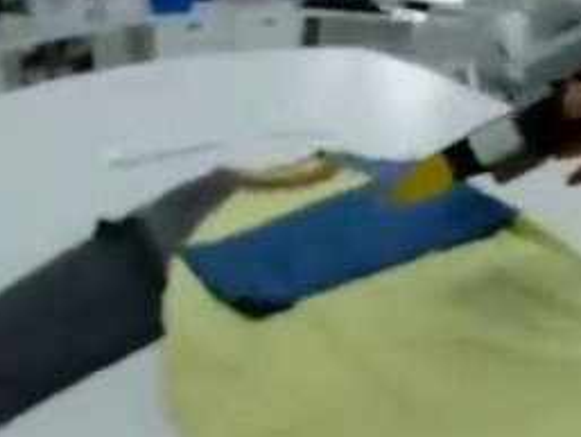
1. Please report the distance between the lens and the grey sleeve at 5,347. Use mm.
258 mm
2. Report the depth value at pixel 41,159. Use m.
0.54 m
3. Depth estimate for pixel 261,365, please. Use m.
0.25 m
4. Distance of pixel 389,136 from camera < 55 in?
yep
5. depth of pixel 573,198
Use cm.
50 cm
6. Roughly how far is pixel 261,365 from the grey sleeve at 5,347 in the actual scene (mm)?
167 mm
